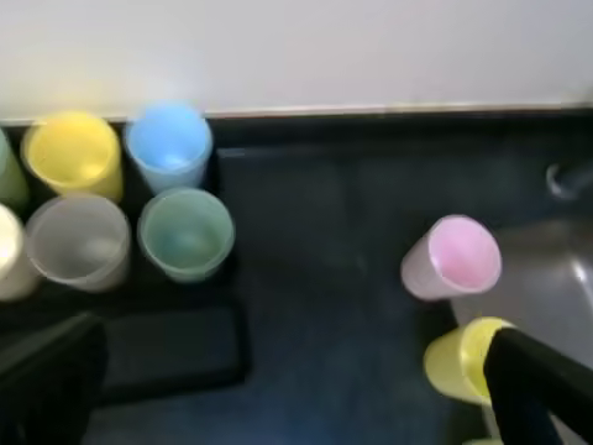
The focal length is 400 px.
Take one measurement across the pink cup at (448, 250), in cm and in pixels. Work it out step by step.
Actual size ≈ 7.5 cm
Opposite edges: (443, 217), (455, 296)
Size in the image = √((455 − 443)² + (296 − 217)²) = 80 px
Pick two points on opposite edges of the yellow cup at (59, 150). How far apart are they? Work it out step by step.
Actual size ≈ 7.6 cm
Opposite edges: (24, 146), (119, 159)
Size in the image = √((119 − 24)² + (159 − 146)²) = 96 px
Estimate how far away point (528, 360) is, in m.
0.07
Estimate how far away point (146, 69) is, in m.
0.35
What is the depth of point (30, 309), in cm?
36.6
